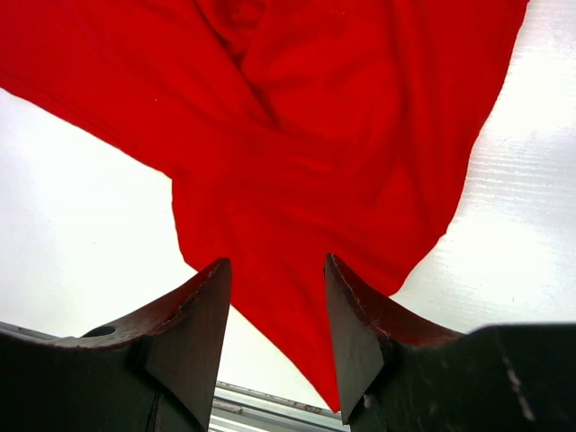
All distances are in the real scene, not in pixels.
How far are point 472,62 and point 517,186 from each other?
8.1cm

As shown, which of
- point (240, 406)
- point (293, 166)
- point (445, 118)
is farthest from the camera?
point (240, 406)

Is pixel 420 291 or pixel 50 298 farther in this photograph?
pixel 50 298

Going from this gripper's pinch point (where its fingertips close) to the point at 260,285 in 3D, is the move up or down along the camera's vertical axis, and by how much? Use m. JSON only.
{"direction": "down", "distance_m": 0.033}

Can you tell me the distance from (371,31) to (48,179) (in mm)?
289

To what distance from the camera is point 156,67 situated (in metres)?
0.252

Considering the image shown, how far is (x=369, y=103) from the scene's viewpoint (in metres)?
0.223

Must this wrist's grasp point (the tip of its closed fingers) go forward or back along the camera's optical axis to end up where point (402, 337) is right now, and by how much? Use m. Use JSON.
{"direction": "back", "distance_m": 0.082}

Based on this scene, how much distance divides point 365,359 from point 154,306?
0.055 m

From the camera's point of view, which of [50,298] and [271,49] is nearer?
[271,49]

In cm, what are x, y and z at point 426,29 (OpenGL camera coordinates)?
(7.9, 11.0, -20.5)

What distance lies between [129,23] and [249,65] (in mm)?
95

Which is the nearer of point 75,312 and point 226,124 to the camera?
point 226,124

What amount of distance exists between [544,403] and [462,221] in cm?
22.7

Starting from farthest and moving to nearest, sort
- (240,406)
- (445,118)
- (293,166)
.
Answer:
(240,406) → (293,166) → (445,118)

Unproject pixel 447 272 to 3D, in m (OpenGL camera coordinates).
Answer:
(0.110, -0.037, -0.246)

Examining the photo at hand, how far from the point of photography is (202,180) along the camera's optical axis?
0.267m

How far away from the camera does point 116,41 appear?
253 millimetres

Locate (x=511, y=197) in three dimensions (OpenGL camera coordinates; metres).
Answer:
(0.141, 0.013, -0.224)

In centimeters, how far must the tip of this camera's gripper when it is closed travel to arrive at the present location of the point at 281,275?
12.5

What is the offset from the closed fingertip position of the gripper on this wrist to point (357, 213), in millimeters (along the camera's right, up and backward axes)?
(52, 23, -96)

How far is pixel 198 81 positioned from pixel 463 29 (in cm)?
16.9

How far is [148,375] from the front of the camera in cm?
6.4

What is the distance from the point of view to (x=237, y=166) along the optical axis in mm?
257

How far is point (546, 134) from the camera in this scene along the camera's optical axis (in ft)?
0.691

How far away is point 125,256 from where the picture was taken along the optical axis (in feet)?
1.018

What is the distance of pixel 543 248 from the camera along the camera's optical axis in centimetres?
22.7
